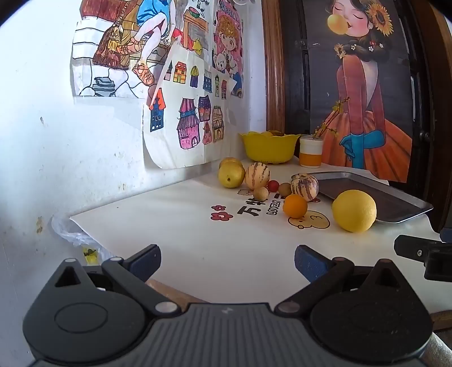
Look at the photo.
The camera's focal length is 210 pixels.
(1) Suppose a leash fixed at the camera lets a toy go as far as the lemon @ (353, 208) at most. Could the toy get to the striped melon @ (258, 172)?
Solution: No.
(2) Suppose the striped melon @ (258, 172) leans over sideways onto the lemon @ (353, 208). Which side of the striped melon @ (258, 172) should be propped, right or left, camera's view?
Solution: Right.
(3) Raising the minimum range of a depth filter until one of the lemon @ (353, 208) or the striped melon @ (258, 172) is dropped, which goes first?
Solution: The lemon.
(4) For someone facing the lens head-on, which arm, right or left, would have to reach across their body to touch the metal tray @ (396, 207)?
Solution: Right.
